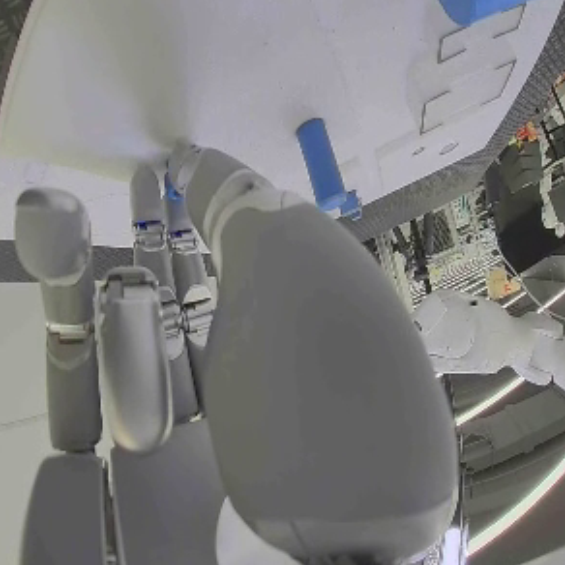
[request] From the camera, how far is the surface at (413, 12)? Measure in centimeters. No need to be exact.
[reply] ~9 cm.
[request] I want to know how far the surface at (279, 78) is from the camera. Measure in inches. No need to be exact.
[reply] ~4 in.
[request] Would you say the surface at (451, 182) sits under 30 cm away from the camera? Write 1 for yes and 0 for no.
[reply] 0
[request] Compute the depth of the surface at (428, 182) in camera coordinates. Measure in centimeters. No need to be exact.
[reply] ~37 cm.
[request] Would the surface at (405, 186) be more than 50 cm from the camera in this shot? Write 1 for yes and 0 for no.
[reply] 0
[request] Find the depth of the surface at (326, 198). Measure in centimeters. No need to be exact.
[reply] ~13 cm.
